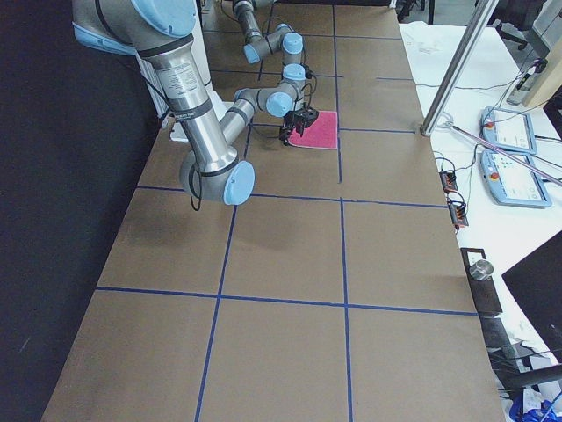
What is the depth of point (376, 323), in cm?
97.5
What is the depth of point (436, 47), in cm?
204.5
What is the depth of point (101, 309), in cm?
99.7
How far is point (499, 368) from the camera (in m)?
0.99
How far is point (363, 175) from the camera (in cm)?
130.8
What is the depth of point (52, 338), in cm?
100.2
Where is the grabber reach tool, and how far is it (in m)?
(444, 120), 1.628 m
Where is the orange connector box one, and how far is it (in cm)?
(449, 179), 137.3 cm
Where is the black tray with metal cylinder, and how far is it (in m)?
(485, 292), 1.066 m
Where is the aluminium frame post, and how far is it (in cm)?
(443, 96), 126.2 cm
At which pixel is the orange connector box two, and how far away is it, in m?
(457, 208), 1.292 m
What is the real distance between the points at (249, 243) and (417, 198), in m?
0.66
